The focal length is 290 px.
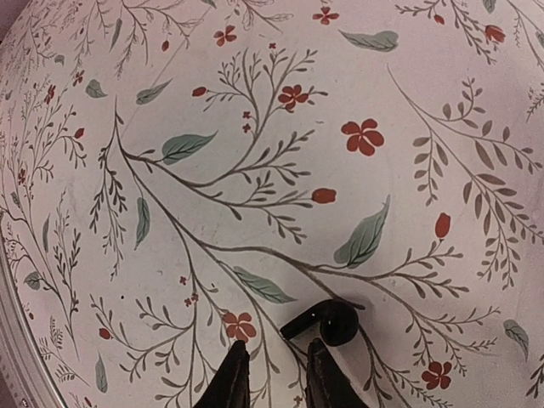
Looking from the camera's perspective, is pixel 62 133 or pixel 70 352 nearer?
pixel 70 352

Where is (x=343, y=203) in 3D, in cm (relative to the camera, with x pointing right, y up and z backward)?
(2.8, -0.1, -11.1)

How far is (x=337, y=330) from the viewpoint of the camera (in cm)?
10.0

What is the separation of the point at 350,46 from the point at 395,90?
0.100ft

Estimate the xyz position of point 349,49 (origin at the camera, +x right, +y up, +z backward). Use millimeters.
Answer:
(35, 70, -118)

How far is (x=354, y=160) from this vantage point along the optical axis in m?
0.112

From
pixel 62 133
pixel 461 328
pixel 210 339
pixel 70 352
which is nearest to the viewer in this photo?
pixel 461 328

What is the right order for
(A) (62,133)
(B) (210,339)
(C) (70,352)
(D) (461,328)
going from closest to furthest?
1. (D) (461,328)
2. (B) (210,339)
3. (C) (70,352)
4. (A) (62,133)

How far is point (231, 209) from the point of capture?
125mm

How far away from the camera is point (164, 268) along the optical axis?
0.132 metres

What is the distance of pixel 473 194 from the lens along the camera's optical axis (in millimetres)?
96

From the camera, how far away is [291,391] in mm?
107

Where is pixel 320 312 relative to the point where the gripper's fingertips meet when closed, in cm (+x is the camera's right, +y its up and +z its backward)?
(1.7, 1.0, -1.1)

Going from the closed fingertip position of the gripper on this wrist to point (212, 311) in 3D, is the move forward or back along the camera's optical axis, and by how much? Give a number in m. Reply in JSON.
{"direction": "forward", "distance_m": 0.029}

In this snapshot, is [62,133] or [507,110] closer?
[507,110]

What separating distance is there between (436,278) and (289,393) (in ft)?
0.256

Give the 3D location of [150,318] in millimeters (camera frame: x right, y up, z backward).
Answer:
(-63, -59, -132)

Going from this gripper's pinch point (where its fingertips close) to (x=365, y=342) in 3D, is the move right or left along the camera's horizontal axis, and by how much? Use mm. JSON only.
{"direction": "right", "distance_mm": 35}

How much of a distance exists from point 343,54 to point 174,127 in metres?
0.090

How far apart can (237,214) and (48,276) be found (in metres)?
0.162

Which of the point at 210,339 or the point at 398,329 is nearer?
the point at 398,329

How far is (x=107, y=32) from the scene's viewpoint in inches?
6.91

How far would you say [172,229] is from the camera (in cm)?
13.3

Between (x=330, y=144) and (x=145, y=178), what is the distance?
9.4 cm

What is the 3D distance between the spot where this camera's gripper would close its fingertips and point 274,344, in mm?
20

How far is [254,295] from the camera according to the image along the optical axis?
4.62 inches

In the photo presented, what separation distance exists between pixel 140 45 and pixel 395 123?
0.163 meters
